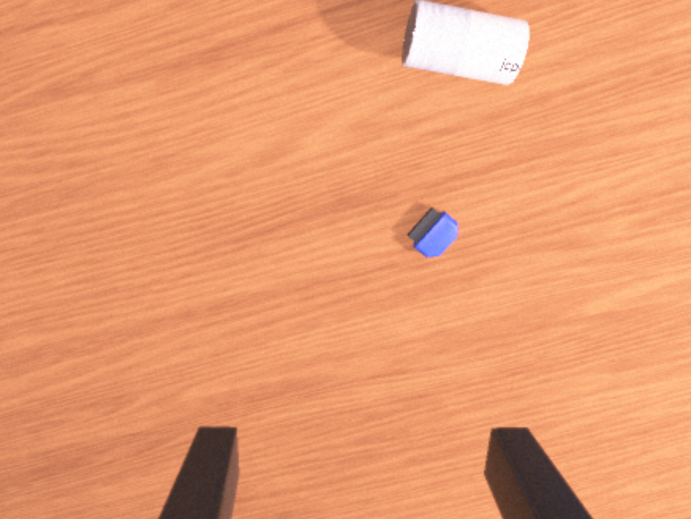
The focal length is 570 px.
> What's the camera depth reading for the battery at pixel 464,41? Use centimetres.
31.4
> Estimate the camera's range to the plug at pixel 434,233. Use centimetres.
36.9
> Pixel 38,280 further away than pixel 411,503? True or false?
false
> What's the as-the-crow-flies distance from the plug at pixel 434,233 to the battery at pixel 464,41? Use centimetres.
11.2
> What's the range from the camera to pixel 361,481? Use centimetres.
44.0
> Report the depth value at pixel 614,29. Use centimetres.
34.9
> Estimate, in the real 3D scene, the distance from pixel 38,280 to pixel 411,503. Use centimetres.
32.7
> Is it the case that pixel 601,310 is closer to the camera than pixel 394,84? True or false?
false
